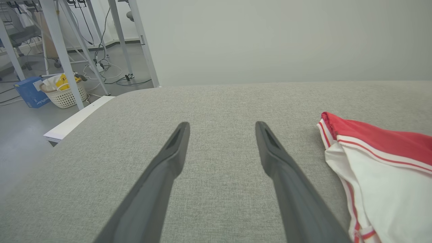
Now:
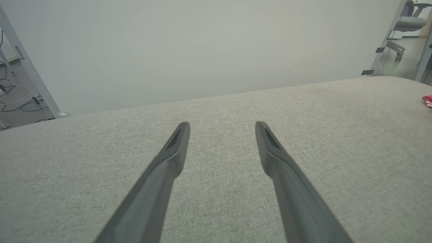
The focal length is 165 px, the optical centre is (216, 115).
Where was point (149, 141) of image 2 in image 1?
[242, 102]
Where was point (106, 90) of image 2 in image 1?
[193, 72]
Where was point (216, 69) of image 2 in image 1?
[282, 61]
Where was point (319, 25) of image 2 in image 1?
[392, 25]
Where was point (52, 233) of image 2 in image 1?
[202, 134]
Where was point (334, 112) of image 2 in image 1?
[388, 101]
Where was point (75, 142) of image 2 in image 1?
[196, 98]
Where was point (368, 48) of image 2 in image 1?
out of view
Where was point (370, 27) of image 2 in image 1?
out of view
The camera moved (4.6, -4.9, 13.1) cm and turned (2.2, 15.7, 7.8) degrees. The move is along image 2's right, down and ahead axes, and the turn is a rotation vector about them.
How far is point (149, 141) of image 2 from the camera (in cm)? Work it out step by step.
In image 1: (242, 102)
Lens distortion: small
Without the rotation = (242, 102) rotated by (-2.2, -15.7, -7.8) degrees = (195, 108)
Disparity in x = 195 - 149 = 46 px
Pixels from centre = 195 - 216 = -21 px
Depth = (focal length × move right - pixels from centre × move ahead) / disparity = (165 × 4.6 - (-21) × 13.1) / 46 = (759 - (-275.1)) / 46 = 1034.1 / 46 = 22.5 cm
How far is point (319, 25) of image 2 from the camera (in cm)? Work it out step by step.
In image 1: (392, 25)
Lens distortion: too large to triangulate
Depth ≈ 52.0 cm
